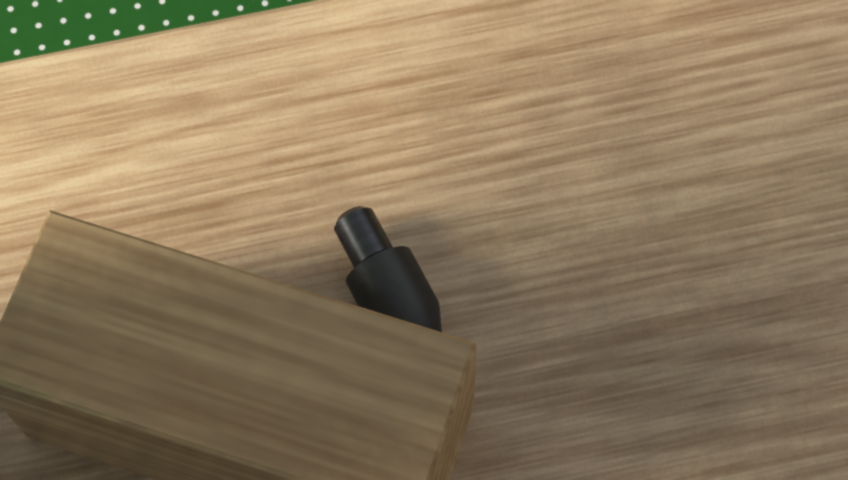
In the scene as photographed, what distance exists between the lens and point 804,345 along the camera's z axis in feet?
1.313

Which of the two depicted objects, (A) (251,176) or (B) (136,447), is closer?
(B) (136,447)

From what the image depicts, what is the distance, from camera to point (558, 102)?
1.388 ft

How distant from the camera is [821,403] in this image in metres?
0.395

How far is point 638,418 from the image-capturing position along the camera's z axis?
395mm

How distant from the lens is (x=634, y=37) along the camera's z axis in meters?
0.429

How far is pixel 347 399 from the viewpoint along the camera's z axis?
1.143 ft

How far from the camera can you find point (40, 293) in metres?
0.357

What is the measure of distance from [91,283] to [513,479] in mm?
101

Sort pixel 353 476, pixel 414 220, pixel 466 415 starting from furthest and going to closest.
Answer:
pixel 414 220 → pixel 466 415 → pixel 353 476

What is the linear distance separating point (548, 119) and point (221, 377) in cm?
11.3

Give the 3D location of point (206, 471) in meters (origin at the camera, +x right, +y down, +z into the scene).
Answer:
(-0.044, 0.047, 0.364)

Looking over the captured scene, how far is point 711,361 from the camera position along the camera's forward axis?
1.310 ft

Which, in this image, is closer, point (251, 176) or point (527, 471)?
point (527, 471)

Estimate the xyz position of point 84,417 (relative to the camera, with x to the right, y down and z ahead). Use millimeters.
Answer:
(-67, 35, 354)

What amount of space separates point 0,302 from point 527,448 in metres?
0.124

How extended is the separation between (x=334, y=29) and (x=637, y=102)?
2.94 inches

